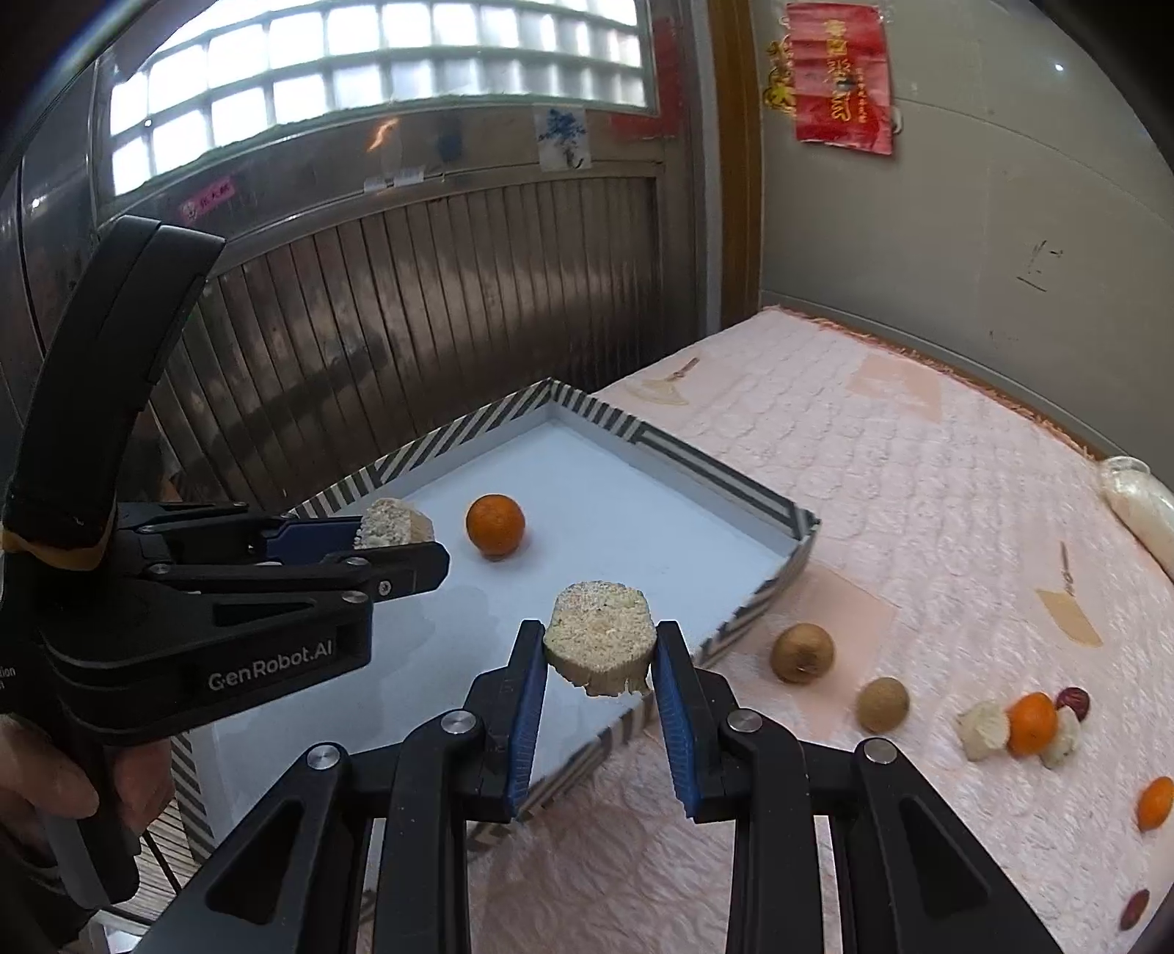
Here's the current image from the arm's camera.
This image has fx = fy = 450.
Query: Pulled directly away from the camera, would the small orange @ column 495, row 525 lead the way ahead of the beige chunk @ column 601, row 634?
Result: yes
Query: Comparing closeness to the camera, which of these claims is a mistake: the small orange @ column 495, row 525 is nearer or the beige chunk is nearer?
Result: the small orange is nearer
